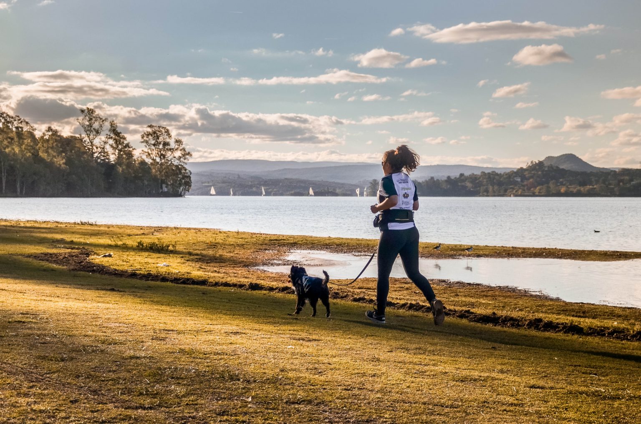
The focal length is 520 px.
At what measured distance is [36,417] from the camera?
4523 millimetres

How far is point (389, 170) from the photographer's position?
9.34m

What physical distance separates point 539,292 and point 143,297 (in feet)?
52.3

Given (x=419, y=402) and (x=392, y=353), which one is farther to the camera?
(x=392, y=353)

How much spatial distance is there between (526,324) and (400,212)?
5.71 m

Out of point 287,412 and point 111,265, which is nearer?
point 287,412

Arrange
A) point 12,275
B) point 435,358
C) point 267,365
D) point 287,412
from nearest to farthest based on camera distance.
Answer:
point 287,412 → point 267,365 → point 435,358 → point 12,275

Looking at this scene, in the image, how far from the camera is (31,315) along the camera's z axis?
8.61 metres

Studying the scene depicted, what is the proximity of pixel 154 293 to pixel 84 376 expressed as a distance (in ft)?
32.1

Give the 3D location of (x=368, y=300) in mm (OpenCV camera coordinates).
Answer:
(1446, 2654, 15609)

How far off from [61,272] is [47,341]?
13327 mm

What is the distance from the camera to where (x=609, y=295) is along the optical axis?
20.7 meters

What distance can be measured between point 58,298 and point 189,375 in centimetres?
751

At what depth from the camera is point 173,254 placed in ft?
104

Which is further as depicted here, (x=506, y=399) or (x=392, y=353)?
(x=392, y=353)

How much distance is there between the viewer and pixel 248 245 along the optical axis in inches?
1583

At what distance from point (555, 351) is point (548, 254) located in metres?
29.0

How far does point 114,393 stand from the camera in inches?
206

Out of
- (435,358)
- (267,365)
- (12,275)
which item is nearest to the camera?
(267,365)

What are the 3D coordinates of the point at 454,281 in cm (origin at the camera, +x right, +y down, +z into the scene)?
(629, 327, 2439)

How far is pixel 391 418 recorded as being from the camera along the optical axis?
4.99m

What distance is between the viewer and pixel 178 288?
16875 millimetres

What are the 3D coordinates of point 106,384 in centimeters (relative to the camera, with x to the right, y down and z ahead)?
(-224, 181, 546)
